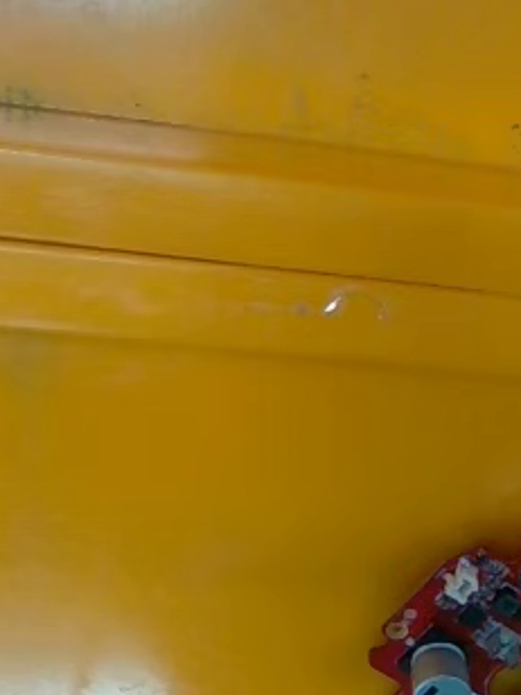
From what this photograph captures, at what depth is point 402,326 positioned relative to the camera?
15.9 cm

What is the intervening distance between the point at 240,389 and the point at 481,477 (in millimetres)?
69

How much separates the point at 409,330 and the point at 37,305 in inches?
2.57

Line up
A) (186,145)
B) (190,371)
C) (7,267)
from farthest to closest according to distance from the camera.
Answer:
(190,371) → (186,145) → (7,267)

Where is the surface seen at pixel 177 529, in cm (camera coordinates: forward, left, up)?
(23.9, 2.2, -4.9)

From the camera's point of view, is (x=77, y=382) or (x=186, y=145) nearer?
(x=186, y=145)

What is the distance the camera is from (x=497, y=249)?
0.510ft

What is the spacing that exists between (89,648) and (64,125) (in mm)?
140

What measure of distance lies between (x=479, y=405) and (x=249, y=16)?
0.108 meters

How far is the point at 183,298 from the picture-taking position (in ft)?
0.519

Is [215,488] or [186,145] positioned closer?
[186,145]

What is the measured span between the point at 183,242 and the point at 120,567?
0.389 ft

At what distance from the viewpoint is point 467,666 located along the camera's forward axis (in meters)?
0.241

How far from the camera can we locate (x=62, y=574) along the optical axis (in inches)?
9.54

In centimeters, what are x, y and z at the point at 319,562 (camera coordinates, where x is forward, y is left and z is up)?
(24.1, -1.6, -6.0)

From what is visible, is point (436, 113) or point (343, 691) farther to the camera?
point (343, 691)

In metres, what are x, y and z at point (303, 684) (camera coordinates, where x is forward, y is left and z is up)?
(0.251, -0.012, -0.099)

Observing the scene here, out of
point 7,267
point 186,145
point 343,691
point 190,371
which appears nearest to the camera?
point 7,267

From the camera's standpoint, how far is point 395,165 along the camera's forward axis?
0.213 meters

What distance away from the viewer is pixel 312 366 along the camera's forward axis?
0.227 meters

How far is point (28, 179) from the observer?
0.154 meters

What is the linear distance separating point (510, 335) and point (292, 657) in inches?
5.27

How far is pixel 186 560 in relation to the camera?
9.49 inches
